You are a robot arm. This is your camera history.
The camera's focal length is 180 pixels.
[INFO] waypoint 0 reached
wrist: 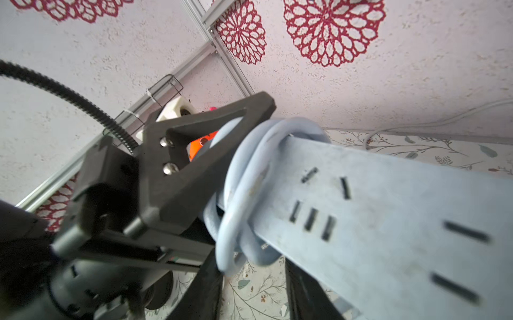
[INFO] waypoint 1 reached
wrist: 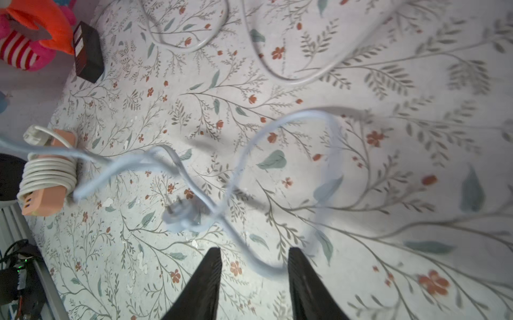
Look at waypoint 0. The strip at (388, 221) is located 0.07 metres from the end effector's fingertips.
